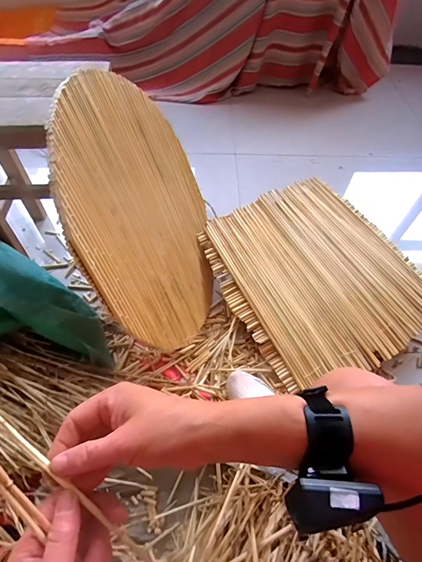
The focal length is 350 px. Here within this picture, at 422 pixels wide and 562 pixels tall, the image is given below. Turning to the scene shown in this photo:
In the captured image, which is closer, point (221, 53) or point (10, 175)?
point (10, 175)

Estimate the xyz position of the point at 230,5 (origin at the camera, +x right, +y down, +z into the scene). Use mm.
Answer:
(76, -1051, 1318)

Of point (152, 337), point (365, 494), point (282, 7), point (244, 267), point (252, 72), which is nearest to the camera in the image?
point (365, 494)

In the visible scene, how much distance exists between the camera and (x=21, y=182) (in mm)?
969

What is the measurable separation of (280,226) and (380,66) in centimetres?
109.4

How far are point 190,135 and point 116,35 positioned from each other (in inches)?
22.76

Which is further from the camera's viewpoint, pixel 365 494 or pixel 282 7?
pixel 282 7

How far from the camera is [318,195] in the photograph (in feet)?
3.505

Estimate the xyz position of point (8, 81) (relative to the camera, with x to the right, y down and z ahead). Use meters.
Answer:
(-0.420, -0.414, 0.718)

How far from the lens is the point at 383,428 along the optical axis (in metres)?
0.282

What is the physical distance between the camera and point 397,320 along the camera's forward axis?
0.877m

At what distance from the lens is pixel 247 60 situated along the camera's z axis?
1.461m

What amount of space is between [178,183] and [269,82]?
110.1 centimetres

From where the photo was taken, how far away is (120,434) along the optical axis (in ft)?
0.851

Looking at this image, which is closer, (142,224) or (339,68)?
(142,224)

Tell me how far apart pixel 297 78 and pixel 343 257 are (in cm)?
111.0

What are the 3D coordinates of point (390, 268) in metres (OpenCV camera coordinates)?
(0.491, -0.034, 0.946)

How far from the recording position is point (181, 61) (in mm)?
1517

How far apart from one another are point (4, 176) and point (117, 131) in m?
0.476

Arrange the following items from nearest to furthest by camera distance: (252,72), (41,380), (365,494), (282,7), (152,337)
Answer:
(365,494)
(152,337)
(41,380)
(282,7)
(252,72)

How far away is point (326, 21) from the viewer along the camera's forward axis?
1.387 meters

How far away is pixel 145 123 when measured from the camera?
2.553ft

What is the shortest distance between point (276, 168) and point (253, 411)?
1.184 metres
